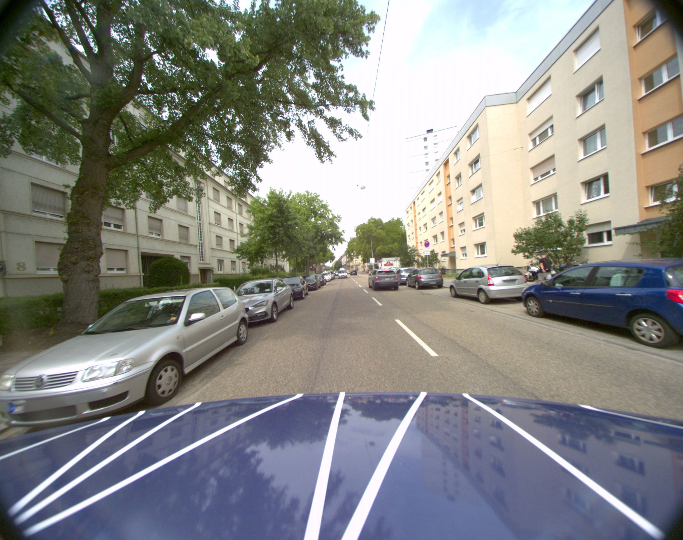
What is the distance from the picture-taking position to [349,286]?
75.9ft

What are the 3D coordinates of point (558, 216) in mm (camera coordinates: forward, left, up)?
(15163, -13616, 3529)

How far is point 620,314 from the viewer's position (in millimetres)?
4463

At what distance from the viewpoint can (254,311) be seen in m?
7.17

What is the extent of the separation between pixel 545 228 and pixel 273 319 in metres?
18.2

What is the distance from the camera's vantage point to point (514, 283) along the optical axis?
869cm

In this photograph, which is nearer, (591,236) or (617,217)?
(617,217)

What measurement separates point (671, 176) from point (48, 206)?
103 feet

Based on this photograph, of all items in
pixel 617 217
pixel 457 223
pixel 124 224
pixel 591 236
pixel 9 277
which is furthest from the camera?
pixel 457 223

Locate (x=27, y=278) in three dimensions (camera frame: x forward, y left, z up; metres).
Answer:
(11.69, 15.39, -0.26)

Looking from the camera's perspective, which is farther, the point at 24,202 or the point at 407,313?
the point at 24,202

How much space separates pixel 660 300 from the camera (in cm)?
394

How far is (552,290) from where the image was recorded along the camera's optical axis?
6.07m

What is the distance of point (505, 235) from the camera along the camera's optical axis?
20.7 metres

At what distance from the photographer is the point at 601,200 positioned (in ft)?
46.0

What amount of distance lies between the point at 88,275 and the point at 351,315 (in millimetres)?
7939

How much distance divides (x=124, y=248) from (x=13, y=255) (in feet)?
19.2

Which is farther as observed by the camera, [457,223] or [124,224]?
[457,223]

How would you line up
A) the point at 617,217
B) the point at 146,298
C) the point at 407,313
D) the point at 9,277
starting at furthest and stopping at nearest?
1. the point at 617,217
2. the point at 9,277
3. the point at 146,298
4. the point at 407,313

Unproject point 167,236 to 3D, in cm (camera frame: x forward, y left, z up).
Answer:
(2142, 1561, 319)

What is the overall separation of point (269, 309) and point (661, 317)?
8338mm

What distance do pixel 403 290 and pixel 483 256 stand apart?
11.3 meters

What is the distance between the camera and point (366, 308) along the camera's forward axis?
10037 millimetres
